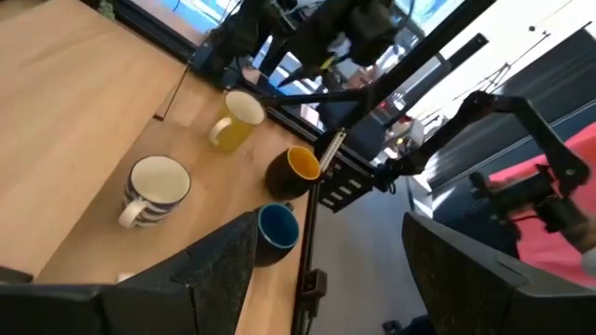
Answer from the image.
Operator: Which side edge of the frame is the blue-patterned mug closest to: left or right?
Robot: Left.
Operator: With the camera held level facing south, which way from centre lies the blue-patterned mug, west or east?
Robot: East.
